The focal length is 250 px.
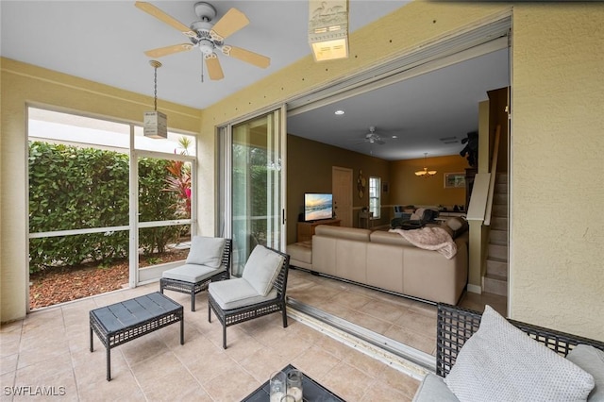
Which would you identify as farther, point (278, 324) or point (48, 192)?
point (48, 192)

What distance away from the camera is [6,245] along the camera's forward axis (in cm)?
264

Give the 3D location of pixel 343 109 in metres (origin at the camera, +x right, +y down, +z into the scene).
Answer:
(0.70, -1.52, 4.11)

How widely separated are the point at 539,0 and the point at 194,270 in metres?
3.70

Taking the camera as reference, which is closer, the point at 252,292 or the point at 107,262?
the point at 252,292

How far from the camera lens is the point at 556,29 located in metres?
1.36

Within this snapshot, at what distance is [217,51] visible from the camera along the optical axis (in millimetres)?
2525

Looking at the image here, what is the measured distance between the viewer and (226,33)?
71.0 inches

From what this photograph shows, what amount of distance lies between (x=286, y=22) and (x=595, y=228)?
248cm

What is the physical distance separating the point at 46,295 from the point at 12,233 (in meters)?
0.91

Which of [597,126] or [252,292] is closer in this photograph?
[597,126]

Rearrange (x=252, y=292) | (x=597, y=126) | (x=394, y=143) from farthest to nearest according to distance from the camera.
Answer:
(x=394, y=143) → (x=252, y=292) → (x=597, y=126)

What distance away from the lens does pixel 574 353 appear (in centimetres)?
102

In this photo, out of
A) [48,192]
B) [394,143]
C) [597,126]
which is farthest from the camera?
[394,143]

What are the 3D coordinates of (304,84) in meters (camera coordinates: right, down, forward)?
(0.03, -1.26, 2.66)

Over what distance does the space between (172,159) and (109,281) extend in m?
2.02

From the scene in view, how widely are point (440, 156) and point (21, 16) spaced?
984 cm

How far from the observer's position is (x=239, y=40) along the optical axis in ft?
7.75

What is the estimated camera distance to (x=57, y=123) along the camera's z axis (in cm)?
309

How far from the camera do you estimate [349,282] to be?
3.67m

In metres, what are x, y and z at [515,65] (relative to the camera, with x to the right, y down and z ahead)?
(1.26, -0.80, 1.46)

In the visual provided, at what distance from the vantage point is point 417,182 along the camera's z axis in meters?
9.37

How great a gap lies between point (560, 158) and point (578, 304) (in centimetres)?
78
